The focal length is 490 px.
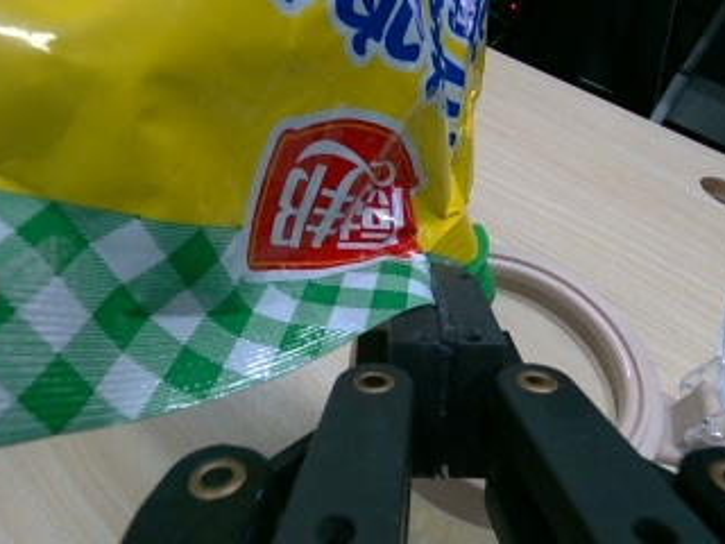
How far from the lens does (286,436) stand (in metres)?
0.20

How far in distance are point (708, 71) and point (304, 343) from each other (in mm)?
1748

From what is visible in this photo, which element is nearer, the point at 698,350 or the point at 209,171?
the point at 209,171

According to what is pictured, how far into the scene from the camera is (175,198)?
0.245 ft

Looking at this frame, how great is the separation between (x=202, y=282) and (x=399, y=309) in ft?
0.12

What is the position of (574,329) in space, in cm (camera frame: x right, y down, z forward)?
(11.3, 3.1, 25.8)

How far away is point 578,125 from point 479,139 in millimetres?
122

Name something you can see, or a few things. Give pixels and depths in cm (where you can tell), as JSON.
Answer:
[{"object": "beige round ring", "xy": [594, 341]}, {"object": "glossy yellow snack bag", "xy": [189, 148], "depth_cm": 8.9}]

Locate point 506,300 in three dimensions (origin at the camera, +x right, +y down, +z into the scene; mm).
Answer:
(80, 16, 270)

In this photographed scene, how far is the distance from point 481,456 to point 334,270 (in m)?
0.04

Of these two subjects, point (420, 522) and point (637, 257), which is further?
point (637, 257)

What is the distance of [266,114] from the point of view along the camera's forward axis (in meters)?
0.10

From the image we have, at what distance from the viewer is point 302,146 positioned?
0.10 m

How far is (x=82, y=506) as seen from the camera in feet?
0.55

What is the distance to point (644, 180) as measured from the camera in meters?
0.40

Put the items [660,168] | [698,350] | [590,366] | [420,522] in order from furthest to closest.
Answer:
[660,168], [698,350], [590,366], [420,522]

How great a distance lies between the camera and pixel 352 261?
0.10 metres

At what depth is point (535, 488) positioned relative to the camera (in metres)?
0.06
